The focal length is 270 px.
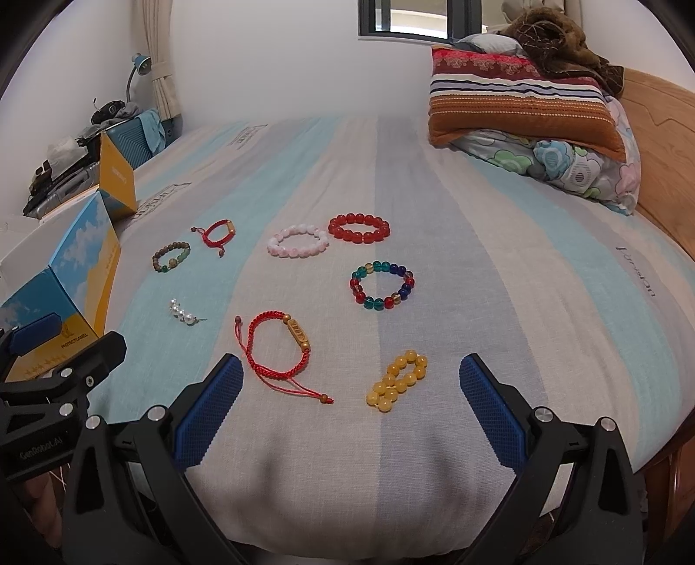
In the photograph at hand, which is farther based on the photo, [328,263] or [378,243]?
[378,243]

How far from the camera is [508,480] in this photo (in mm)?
125

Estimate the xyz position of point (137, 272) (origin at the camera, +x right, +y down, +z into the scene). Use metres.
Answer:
(-0.309, -0.015, 0.287)

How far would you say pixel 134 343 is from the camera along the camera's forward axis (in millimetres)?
206

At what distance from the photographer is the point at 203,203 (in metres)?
0.451

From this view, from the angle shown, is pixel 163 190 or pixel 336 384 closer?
pixel 336 384

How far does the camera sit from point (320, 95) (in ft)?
3.302

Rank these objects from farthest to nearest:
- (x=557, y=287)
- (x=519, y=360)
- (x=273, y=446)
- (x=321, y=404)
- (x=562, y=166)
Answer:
(x=562, y=166)
(x=557, y=287)
(x=519, y=360)
(x=321, y=404)
(x=273, y=446)

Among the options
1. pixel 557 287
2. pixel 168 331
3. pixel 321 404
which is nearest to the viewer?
pixel 321 404

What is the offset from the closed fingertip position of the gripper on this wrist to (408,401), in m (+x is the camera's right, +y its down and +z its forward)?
(0.039, 0.051, 0.053)

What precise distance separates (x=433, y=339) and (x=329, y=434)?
0.119m

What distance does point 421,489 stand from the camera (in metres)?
0.131

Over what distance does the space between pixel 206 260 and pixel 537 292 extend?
0.409m

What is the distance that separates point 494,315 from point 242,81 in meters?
1.406

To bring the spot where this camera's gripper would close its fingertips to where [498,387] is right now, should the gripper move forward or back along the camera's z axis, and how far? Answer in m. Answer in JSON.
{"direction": "back", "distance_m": 0.048}

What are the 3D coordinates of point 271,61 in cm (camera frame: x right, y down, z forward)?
(-38.8, -103.3, 88.2)

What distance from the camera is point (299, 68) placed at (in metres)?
0.916

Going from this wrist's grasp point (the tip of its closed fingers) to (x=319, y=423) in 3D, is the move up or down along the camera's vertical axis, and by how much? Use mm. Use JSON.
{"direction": "down", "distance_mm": 63}

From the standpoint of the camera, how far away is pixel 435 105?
2.303 ft

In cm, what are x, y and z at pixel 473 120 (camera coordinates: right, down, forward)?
(36.5, -50.1, 65.2)

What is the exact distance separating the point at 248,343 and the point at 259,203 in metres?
0.300

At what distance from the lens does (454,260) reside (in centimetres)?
30.5

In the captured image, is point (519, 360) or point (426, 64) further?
point (426, 64)

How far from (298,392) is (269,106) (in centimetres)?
131.5

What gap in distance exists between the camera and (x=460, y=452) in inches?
5.86

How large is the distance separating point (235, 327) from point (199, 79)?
1.445m

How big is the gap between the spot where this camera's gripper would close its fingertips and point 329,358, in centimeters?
8.8
